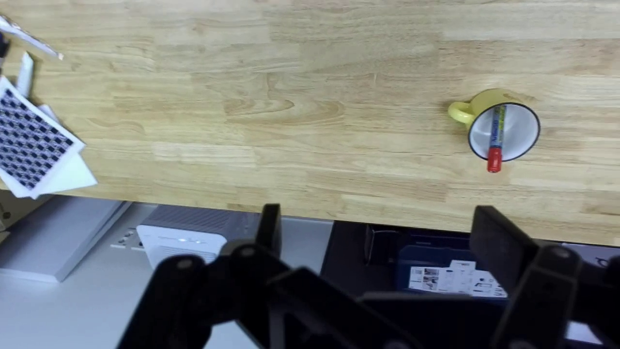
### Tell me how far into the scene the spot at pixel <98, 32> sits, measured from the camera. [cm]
The spot at pixel <98, 32> appears at a camera distance of 69 cm.

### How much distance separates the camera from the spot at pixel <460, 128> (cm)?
The spot at pixel <460, 128> appears at a camera distance of 63 cm.

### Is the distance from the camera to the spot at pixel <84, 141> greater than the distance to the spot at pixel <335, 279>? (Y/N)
N

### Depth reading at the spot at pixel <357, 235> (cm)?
The z-distance from the camera to the spot at pixel <357, 235> is 143 cm.

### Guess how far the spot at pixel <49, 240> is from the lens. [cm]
Along the camera's viewing axis, the spot at pixel <49, 240> is 158 cm out.

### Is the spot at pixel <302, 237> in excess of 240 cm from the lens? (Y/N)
N

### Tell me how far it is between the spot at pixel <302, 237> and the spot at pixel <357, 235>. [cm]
Straight-line distance, the spot at pixel <302, 237> to the spot at pixel <357, 235>: 25 cm.

